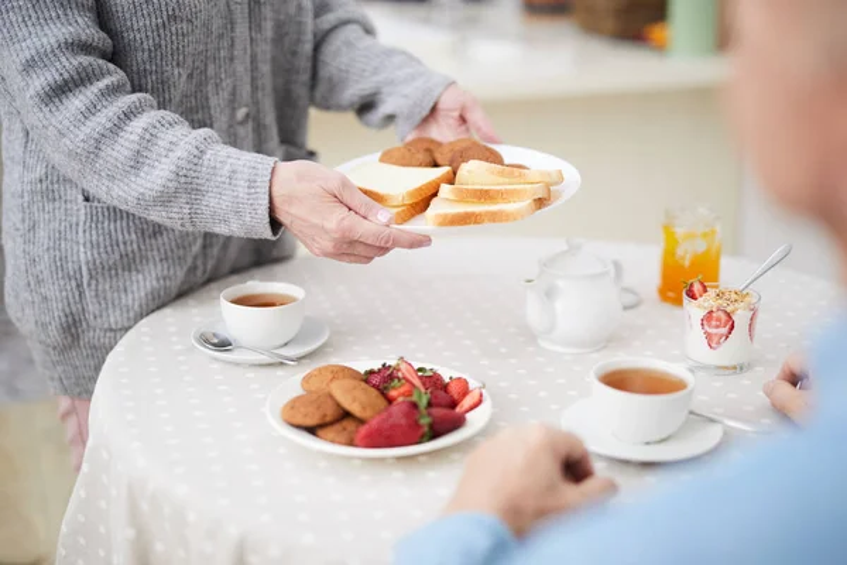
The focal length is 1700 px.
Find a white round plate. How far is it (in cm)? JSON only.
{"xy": [508, 157], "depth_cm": 197.0}
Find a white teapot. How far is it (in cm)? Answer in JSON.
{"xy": [575, 301], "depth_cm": 173.6}
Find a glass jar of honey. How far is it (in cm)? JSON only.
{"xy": [689, 250], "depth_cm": 189.3}
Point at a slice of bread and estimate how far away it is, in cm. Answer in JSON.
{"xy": [477, 212], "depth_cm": 176.5}
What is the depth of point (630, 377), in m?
1.566
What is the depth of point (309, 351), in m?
1.744
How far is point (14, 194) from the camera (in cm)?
189.8
